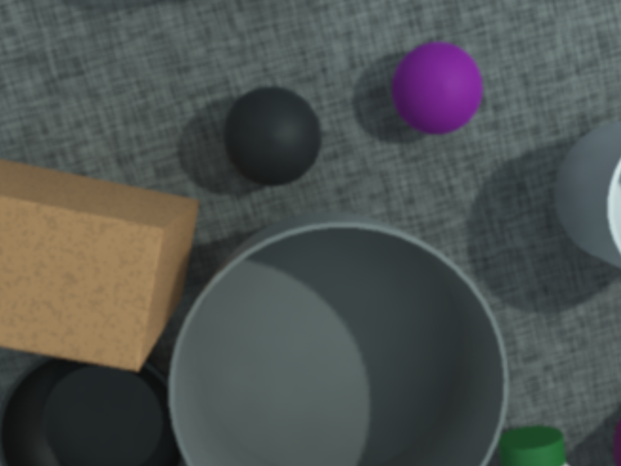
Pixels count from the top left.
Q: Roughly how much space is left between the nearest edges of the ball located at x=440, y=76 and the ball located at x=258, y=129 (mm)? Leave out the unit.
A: 34
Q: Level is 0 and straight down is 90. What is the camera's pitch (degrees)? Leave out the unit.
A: 84
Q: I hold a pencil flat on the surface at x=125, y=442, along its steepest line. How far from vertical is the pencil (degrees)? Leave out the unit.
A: 90
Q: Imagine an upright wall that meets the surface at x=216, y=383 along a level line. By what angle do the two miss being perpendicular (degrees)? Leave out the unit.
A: 0
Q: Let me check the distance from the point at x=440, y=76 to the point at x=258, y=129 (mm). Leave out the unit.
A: 79
